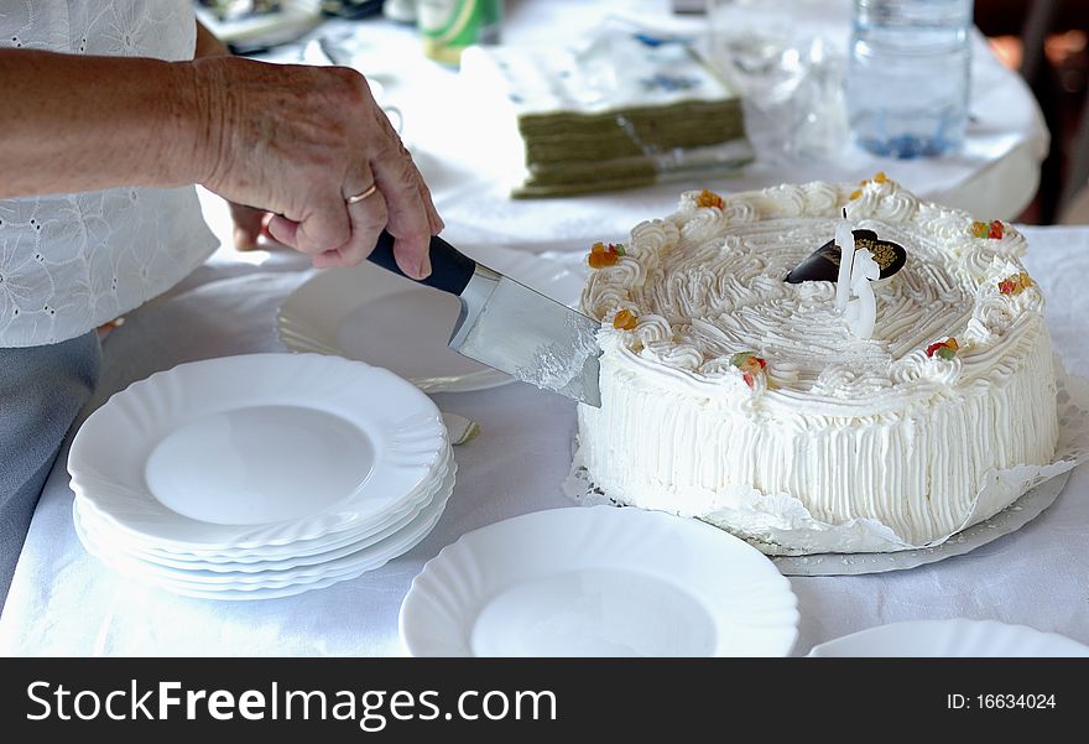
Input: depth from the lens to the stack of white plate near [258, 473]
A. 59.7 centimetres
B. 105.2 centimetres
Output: B
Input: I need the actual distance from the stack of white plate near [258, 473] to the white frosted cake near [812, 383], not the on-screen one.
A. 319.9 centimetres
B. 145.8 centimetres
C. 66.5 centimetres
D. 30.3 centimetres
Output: D
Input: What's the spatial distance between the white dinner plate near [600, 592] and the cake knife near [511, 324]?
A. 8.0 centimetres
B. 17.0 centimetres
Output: B
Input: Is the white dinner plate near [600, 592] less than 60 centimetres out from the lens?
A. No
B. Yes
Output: A
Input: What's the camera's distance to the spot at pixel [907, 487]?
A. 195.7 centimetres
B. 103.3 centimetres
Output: B
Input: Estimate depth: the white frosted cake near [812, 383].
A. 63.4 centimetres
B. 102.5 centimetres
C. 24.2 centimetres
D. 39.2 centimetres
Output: B
